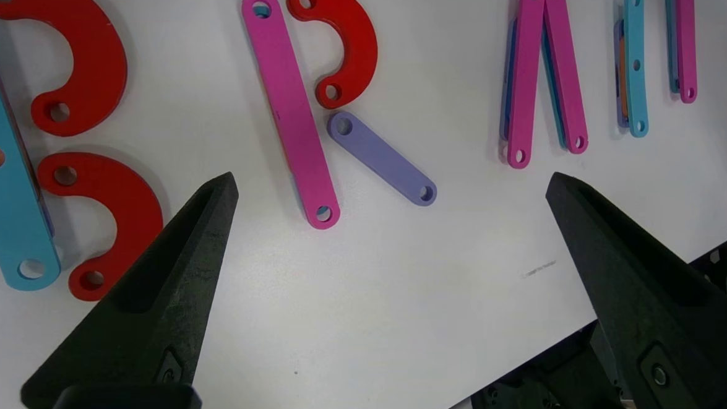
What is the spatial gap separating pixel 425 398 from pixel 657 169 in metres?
0.300

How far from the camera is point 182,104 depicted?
20.4cm

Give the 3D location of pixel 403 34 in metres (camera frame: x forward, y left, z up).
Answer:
(0.249, -0.025, 0.107)

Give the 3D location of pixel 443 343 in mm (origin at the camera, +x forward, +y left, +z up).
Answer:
(292, -59, -101)

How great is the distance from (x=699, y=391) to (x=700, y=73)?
1.450 feet

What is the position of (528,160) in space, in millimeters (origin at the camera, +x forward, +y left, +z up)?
(289, -120, 32)

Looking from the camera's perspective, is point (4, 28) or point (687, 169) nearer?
point (4, 28)

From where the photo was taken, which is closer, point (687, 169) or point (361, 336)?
point (361, 336)

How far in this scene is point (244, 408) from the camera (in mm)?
237

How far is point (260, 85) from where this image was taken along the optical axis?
218 millimetres

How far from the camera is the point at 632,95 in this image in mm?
328

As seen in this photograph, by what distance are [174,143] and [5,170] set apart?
68mm

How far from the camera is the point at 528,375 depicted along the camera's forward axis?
437mm

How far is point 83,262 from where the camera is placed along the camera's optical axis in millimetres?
194

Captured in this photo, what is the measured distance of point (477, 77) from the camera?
276 mm

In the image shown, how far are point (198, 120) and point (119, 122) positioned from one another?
0.037 meters

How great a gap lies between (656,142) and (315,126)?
1.090 feet

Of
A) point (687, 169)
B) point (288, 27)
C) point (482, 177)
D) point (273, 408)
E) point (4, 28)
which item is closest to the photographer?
point (4, 28)

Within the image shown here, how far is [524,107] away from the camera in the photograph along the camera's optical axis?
28.1cm

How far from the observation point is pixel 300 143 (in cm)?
22.0

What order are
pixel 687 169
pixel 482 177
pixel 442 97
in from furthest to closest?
pixel 687 169 → pixel 482 177 → pixel 442 97

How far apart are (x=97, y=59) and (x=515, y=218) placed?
0.919 ft

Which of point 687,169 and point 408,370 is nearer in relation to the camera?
point 408,370
